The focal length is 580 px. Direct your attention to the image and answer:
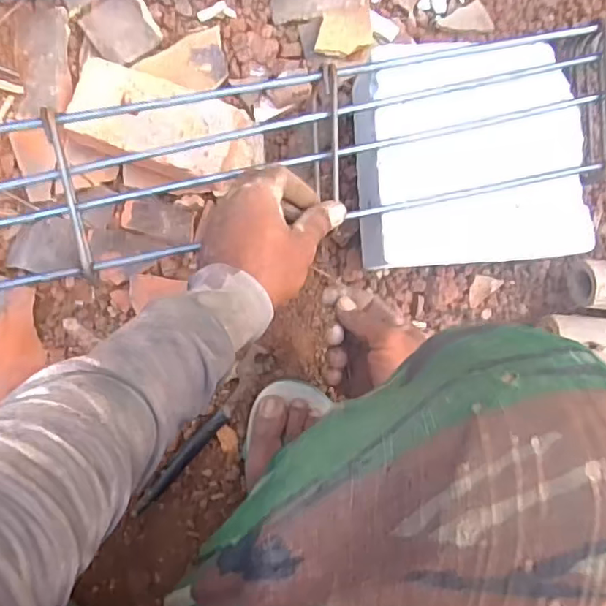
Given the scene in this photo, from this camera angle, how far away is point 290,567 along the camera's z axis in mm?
251

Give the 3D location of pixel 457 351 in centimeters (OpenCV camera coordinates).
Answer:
(6.8, 2.1, 25.3)

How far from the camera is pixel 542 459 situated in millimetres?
205

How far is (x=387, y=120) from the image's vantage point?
52.2cm

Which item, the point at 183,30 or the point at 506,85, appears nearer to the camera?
the point at 506,85

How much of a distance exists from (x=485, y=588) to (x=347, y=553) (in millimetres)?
54

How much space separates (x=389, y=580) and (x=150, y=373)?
0.176m

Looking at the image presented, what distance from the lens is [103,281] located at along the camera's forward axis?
619 mm

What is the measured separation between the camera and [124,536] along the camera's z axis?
617 millimetres

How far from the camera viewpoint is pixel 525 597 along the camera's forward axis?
20.6cm

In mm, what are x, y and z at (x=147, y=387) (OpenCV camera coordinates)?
(-88, 48, 326)

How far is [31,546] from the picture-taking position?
26.2 cm

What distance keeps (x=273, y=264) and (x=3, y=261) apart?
347 millimetres

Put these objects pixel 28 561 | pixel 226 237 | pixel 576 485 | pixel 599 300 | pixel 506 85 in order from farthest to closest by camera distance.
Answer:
pixel 599 300 > pixel 506 85 > pixel 226 237 > pixel 28 561 > pixel 576 485

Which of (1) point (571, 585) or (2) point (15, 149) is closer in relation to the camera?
(1) point (571, 585)

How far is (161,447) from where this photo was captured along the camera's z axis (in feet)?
1.138

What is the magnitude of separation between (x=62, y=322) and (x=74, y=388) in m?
0.331

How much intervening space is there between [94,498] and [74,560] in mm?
31

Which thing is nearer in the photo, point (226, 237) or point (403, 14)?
point (226, 237)

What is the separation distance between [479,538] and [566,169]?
434 mm

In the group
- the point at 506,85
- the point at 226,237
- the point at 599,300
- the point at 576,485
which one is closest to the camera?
the point at 576,485

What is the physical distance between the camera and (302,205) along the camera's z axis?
0.492m

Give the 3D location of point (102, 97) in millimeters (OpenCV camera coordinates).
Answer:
(-196, -202, 566)
